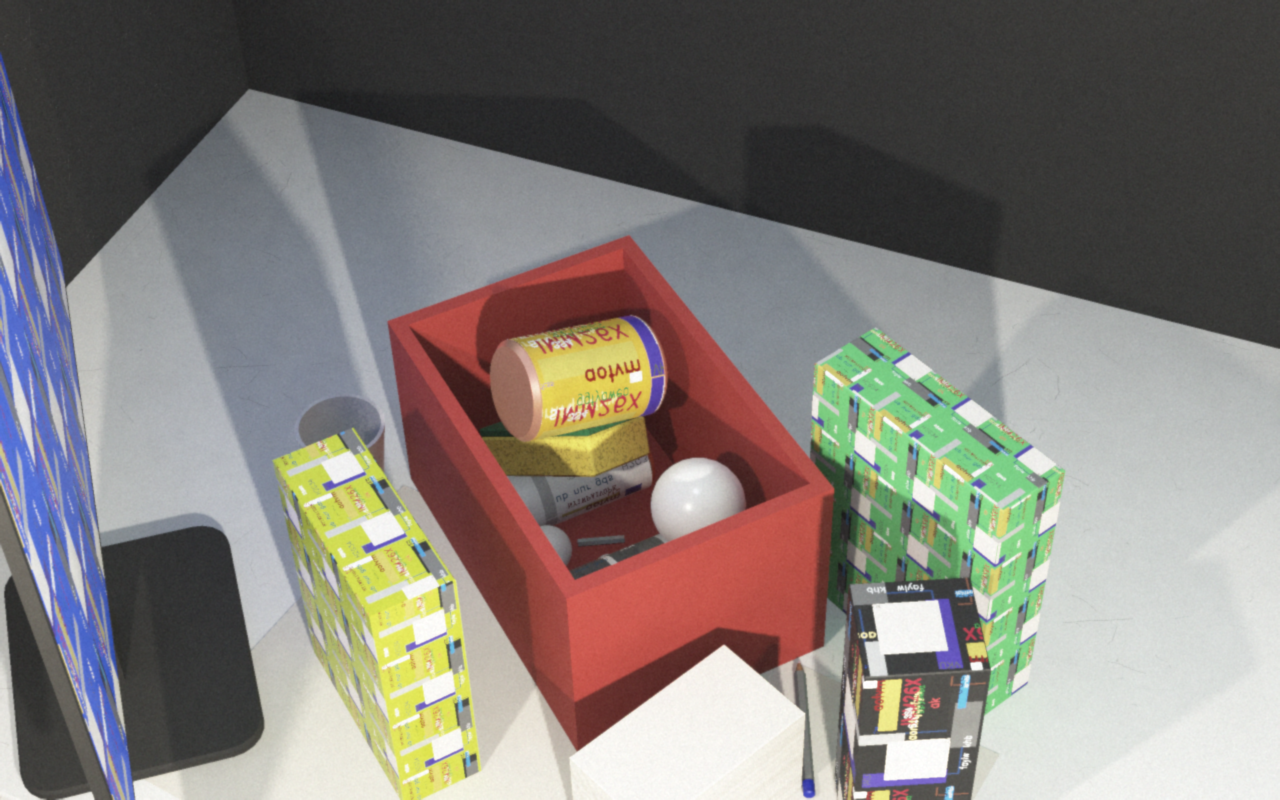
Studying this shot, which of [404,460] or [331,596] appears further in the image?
[404,460]

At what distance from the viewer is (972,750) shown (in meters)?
1.286

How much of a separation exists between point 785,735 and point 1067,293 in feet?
1.913

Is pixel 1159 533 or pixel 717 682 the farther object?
pixel 1159 533

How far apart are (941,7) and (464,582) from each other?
1.915 ft

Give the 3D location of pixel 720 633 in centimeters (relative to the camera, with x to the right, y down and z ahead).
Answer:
(5.6, 16.2, 143.2)

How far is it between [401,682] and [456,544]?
250 mm

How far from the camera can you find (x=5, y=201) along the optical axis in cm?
127.6

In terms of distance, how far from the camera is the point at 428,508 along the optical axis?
1612 mm

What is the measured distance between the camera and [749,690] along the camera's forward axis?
1.372 m

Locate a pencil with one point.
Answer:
[807, 744]

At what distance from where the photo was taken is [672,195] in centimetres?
187.7

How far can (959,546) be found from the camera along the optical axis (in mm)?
1356

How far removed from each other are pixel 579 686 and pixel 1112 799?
372 mm

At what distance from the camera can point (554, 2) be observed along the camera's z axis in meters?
1.781

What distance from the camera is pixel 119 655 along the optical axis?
148.3cm

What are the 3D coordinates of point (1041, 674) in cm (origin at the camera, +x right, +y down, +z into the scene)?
(28.9, 19.7, 148.5)

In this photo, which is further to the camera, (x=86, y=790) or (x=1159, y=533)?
(x=1159, y=533)

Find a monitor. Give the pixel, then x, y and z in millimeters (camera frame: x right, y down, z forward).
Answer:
(61,563), at (-320, 90, 1143)
